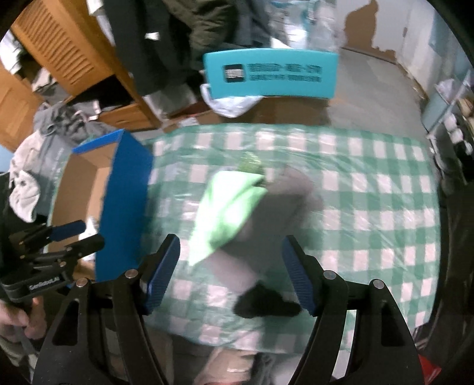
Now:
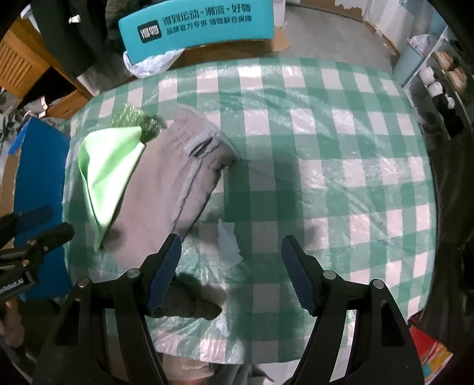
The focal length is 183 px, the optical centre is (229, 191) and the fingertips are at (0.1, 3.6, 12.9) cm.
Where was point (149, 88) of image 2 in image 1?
[246, 135]
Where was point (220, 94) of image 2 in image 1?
[306, 154]
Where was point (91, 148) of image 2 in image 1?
[216, 182]
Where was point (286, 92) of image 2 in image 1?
[351, 159]
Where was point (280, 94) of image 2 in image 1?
[346, 160]
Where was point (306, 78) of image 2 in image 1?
[364, 148]
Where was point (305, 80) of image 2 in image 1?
[363, 150]
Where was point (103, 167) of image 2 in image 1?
[230, 201]
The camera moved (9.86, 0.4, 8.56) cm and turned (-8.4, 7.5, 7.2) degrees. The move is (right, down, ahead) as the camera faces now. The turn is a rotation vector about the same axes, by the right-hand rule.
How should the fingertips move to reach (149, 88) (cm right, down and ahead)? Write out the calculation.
Match in image 1: (246, 135)
Lens distortion: too large to triangulate
Estimated depth ~ 22.9 cm
Right of the camera ~ -12.4 cm
Down from the camera ~ -15.8 cm
From the fingertips = (right, down, depth) - fingertips = (-12.4, -15.8, 22.9) - (0.1, 3.6, 12.9) = (-12.5, -19.4, 10.0) cm
Between the fingers? no
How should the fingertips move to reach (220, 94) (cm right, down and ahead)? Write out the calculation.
Match in image 1: (306, 154)
Lens distortion: too large to triangulate
Estimated depth ~ 21.9 cm
Right of the camera ~ -1.2 cm
Down from the camera ~ -12.8 cm
From the fingertips = (right, down, depth) - fingertips = (-1.2, -12.8, 21.9) - (0.1, 3.6, 12.9) = (-1.3, -16.4, 9.0) cm
Between the fingers? no
